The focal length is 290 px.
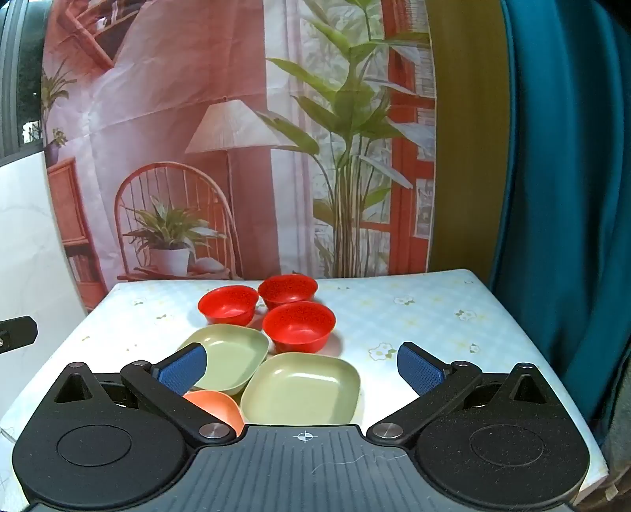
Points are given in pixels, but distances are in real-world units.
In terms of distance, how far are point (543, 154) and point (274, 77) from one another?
61.7 centimetres

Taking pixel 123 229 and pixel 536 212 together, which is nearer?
pixel 536 212

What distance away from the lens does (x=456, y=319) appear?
50.8 cm

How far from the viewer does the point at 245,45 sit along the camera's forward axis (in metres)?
0.522

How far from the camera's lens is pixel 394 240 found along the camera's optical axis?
71.0 centimetres

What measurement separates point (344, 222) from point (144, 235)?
57.9 centimetres

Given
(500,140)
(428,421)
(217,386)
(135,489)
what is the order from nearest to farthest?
(135,489), (428,421), (217,386), (500,140)

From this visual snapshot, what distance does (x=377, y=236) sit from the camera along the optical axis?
0.711 metres

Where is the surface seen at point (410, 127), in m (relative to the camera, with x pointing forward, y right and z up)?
(0.580, 0.240, 0.336)

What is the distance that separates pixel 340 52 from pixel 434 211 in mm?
442

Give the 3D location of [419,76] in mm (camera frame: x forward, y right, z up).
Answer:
(520, 260, 449)

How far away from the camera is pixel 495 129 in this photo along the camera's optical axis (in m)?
0.548

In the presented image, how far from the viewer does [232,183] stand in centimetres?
69.2

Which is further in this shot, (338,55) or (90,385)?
(338,55)

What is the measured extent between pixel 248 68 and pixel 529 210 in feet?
2.368

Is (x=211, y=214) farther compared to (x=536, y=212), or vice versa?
(x=211, y=214)

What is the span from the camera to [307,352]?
1.431ft

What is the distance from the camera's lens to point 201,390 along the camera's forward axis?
1.268 feet

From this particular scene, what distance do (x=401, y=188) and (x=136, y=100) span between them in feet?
2.406

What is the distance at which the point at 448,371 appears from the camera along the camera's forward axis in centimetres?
8.7

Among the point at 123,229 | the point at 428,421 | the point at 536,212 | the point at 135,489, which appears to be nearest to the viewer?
the point at 135,489

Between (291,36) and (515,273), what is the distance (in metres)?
0.762

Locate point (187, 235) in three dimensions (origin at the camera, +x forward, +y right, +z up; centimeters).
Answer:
(77.0, -32.5, 11.0)
